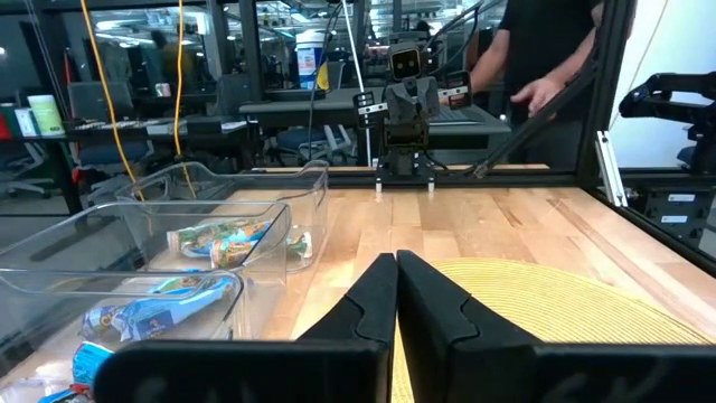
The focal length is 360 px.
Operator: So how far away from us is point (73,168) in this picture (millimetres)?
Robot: 3419 millimetres
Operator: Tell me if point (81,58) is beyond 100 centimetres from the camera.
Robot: yes
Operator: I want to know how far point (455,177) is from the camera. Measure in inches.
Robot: 30.0 inches
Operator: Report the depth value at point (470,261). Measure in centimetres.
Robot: 46.8 centimetres
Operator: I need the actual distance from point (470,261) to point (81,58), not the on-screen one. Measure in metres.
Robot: 3.663 metres
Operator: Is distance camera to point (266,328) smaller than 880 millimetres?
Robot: yes
